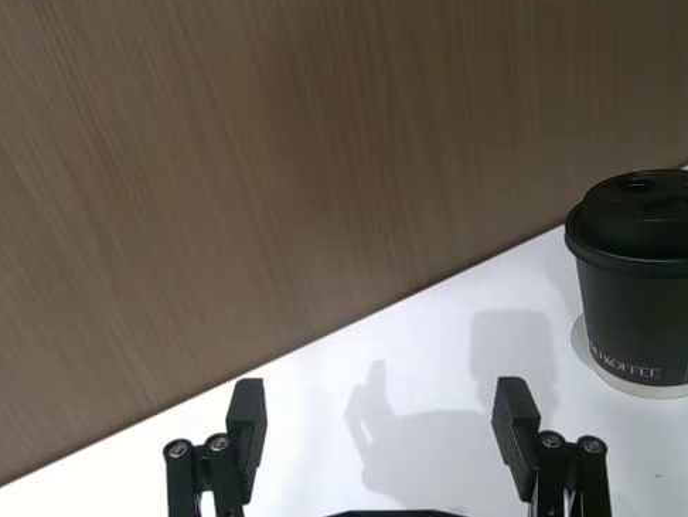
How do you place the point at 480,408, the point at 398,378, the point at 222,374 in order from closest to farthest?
the point at 480,408
the point at 398,378
the point at 222,374

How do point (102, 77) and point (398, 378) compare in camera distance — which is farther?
point (398, 378)

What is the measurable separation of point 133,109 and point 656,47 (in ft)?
1.382

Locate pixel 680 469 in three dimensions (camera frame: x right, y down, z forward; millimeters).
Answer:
(151, 95, 239)

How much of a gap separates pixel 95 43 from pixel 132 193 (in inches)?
3.19

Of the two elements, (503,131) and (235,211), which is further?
(503,131)

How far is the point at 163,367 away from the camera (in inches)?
14.73

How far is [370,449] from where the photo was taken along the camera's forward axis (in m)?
0.287

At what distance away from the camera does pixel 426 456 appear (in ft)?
0.905

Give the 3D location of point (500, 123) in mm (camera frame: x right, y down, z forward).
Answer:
(120, -102, 426)

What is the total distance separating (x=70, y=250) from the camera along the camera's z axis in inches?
12.76

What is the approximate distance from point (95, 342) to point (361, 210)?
0.195m

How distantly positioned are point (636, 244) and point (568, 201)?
25.8cm

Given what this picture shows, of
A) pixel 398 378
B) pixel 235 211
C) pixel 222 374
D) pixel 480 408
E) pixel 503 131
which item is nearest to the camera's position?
pixel 480 408

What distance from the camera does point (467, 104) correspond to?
407mm

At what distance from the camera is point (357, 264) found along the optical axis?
41.3cm

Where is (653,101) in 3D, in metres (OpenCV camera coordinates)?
(0.274, -0.139, 0.488)

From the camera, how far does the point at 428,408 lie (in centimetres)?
30.4

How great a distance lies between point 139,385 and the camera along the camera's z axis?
0.371m

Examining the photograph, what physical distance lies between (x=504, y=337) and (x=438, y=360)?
0.046 metres

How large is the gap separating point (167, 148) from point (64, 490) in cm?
20.2

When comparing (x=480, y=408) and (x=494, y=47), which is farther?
(x=494, y=47)

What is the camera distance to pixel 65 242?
0.322 m
